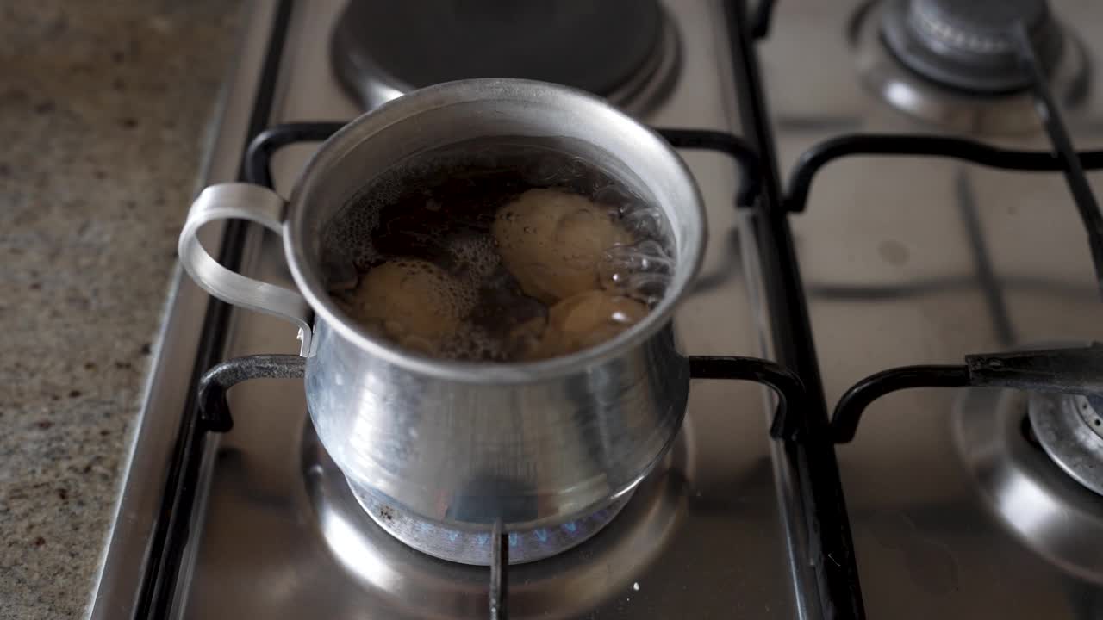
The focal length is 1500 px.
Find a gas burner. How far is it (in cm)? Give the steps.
Location: (470, 580)
Opposite edges: (327, 548), (662, 550)
Apparent span = √((662 - 327)² + (550 - 548)²) = 335 px
Actual span ≈ 13.2 cm
Depth = focal length × actual span / apparent span = 1500 × 13.2 / 335 = 59.1 cm
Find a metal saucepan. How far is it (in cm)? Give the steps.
Location: (449, 401)
Opposite edges: (312, 159), (630, 490)
Apparent span = √((630 - 312)² + (490 - 159)²) = 459 px
Actual span ≈ 15.8 cm
Depth = focal length × actual span / apparent span = 1500 × 15.8 / 459 = 51.6 cm
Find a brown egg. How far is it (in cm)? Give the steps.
Location: (555, 242)
Opposite edges: (495, 238), (630, 242)
Apparent span = √((630 - 495)² + (242 - 238)²) = 135 px
Actual span ≈ 5.1 cm
Depth = focal length × actual span / apparent span = 1500 × 5.1 / 135 = 56.7 cm
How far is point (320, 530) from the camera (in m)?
0.598
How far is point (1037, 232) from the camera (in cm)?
71.1
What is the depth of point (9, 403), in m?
0.631
